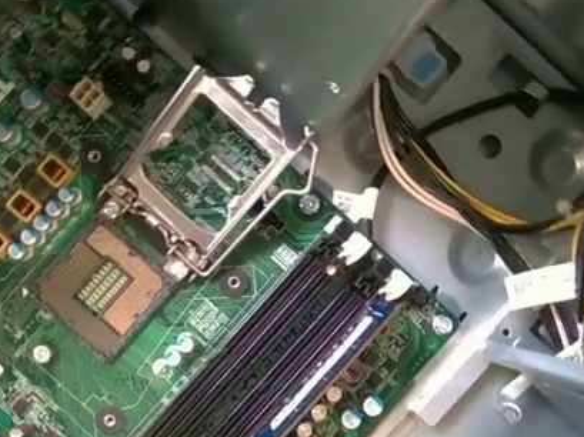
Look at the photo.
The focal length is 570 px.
How wide do my fingers need to spread to hold the chip socket seen at (102, 289)? (Unit: centimetres) Tell me briefly.
The chip socket seen at (102, 289) is roughly 4 cm across.
